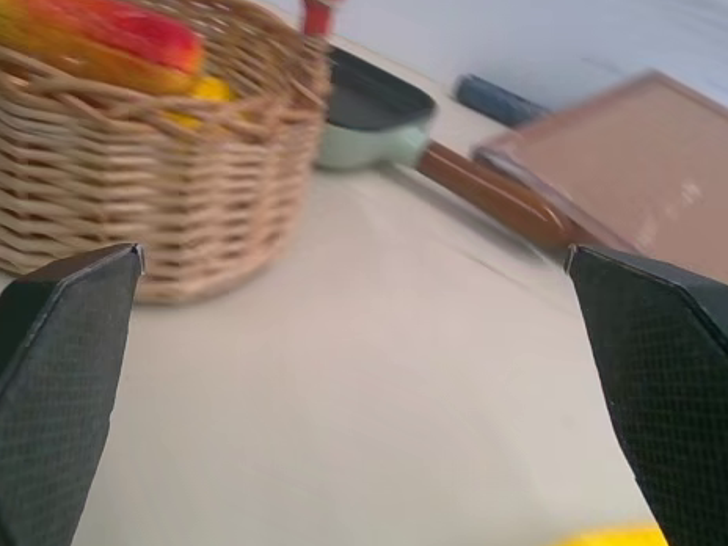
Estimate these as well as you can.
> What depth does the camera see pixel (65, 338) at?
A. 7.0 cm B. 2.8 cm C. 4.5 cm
A
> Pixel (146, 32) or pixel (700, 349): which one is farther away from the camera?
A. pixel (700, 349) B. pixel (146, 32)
B
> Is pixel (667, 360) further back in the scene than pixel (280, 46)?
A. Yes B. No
B
